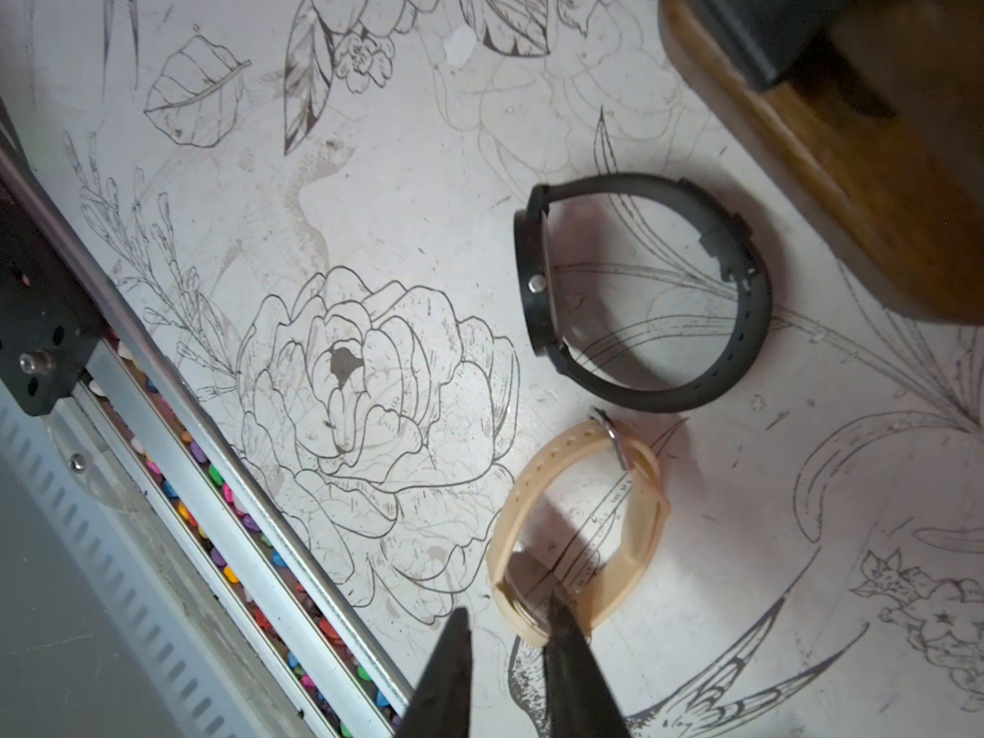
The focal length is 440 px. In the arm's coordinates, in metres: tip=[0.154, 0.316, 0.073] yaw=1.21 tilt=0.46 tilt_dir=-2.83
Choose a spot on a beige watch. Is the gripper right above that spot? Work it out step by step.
Beige watch: pixel (643, 502)
Going straight down, the gripper lands at: (566, 512)
Error right in the image ≈ 0.027 m
Error up in the image ≈ 0.011 m
Image right, in the arm's axes = (cos(yaw), sin(yaw)) = (cos(1.21), sin(1.21)) = (0.353, 0.936)
Image up, in the arm's axes = (-sin(yaw), cos(yaw)) = (-0.936, 0.353)
Move = error right × image right + error up × image up = 0.027 × (0.353, 0.936) + 0.011 × (-0.936, 0.353) = (-0.001, 0.029) m
Target = tip + move = (0.154, 0.316) + (-0.001, 0.029) = (0.153, 0.345) m
Distance to move = √((-0.001)² + 0.029²) = 0.029 m
Lined up (within 0.02 m)? 0.029 ≥ 0.02, so no
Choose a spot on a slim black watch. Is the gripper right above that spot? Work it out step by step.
Slim black watch: pixel (538, 292)
Going straight down, the gripper lands at: (566, 512)
Error right in the image ≈ -0.001 m
Error up in the image ≈ 0.070 m
Image right, in the arm's axes = (cos(yaw), sin(yaw)) = (cos(1.21), sin(1.21)) = (0.353, 0.936)
Image up, in the arm's axes = (-sin(yaw), cos(yaw)) = (-0.936, 0.353)
Move = error right × image right + error up × image up = -0.001 × (0.353, 0.936) + 0.070 × (-0.936, 0.353) = (-0.066, 0.024) m
Target = tip + move = (0.154, 0.316) + (-0.066, 0.024) = (0.088, 0.340) m
Distance to move = √((-0.066)² + 0.024²) = 0.070 m
Lined up (within 0.02 m)? 0.070 ≥ 0.02, so no
